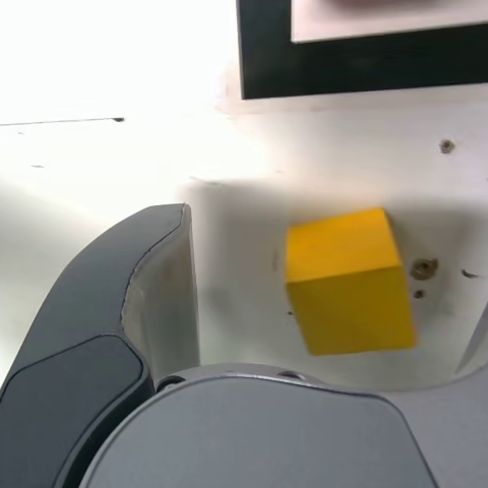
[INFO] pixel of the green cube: Not in the image.
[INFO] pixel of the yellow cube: (351, 282)
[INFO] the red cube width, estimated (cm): Not in frame.
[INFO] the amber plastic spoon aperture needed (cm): Amber plastic spoon not visible.
